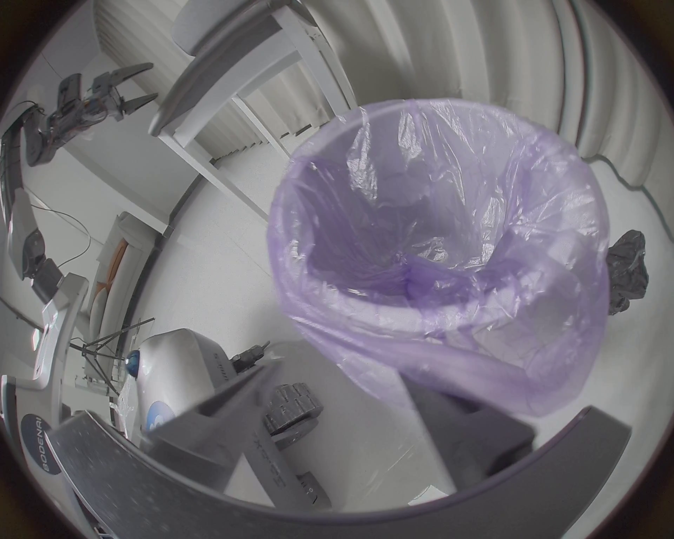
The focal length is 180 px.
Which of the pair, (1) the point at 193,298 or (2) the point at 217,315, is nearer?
(2) the point at 217,315

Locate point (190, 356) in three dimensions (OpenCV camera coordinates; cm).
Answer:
(-16.9, 10.0, 16.3)

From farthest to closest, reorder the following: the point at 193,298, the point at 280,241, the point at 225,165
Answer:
1. the point at 225,165
2. the point at 193,298
3. the point at 280,241

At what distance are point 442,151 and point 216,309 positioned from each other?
71.3cm

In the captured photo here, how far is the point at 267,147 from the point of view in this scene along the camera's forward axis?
3.555 feet

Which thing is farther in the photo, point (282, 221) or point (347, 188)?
point (347, 188)

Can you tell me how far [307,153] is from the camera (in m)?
0.160

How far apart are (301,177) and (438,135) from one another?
0.484 ft

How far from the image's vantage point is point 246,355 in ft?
0.921

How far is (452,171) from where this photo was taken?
0.518 ft

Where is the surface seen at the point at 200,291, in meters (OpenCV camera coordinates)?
(-0.583, 0.092, 0.669)

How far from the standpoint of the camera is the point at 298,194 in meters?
0.142

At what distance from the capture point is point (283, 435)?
17.9 centimetres

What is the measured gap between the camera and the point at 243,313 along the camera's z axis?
47.2cm

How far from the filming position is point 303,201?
14.1 centimetres

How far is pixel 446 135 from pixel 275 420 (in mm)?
389

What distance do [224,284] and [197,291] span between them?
24.8 centimetres

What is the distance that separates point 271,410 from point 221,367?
0.089m

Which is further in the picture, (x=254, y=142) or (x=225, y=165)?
(x=225, y=165)

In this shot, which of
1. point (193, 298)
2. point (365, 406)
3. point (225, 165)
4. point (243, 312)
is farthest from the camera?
point (225, 165)

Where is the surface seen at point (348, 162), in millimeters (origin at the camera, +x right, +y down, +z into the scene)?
(12, -111, 171)

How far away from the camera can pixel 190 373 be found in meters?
0.142

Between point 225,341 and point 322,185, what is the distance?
1.738 ft
